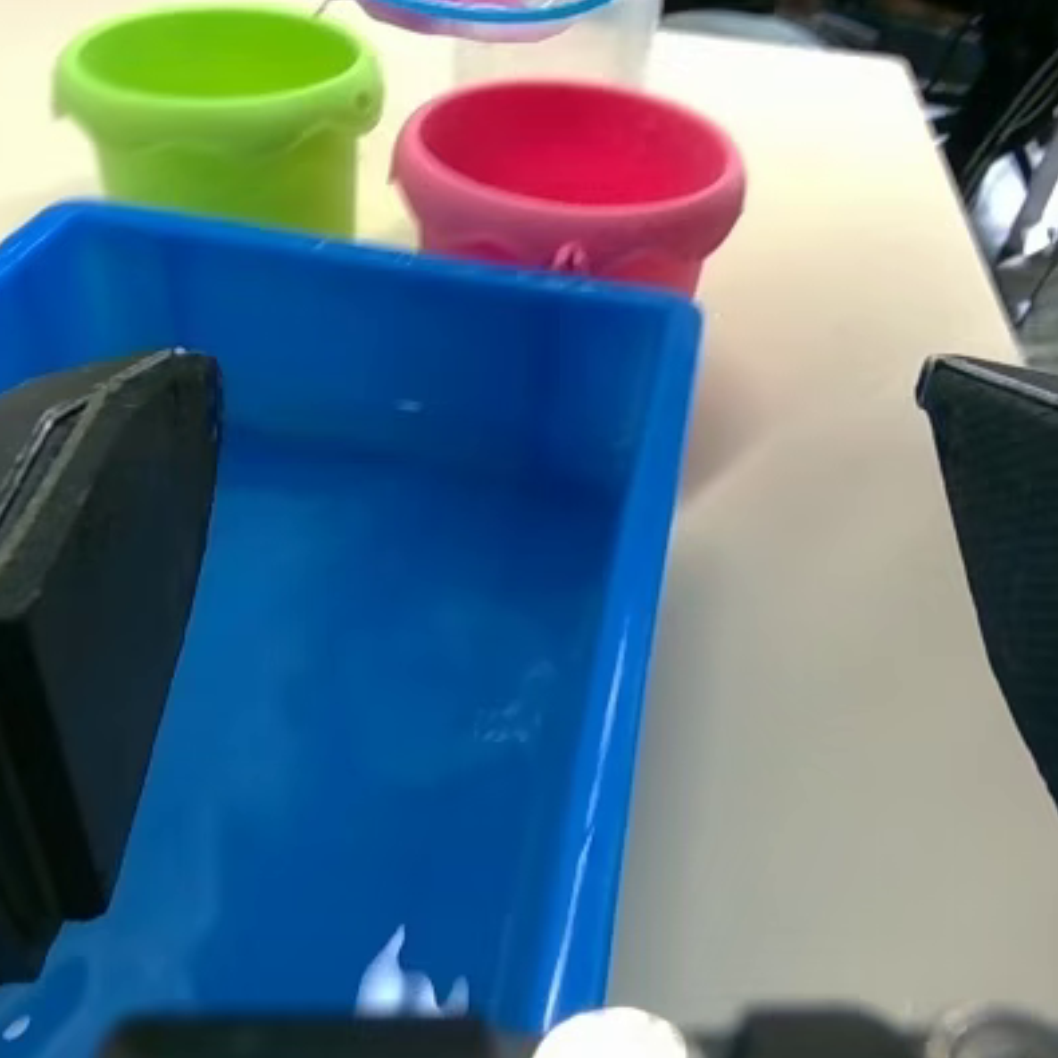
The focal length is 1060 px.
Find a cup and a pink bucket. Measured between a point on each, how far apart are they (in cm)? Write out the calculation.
Cup: pixel (229, 113), depth ≈ 33.4 cm
Pink bucket: pixel (598, 180), depth ≈ 37.5 cm
Offset in the image plane ≈ 12.1 cm
Depth offset = 37.5 - 33.4 = 4.1 cm
Total distance = √(offset in the image plane² + depth offset²) = √(12.1² + 4.1²) = 12.8 cm
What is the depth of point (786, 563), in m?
0.311
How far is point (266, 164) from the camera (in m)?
0.347
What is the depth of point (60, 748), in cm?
6.1
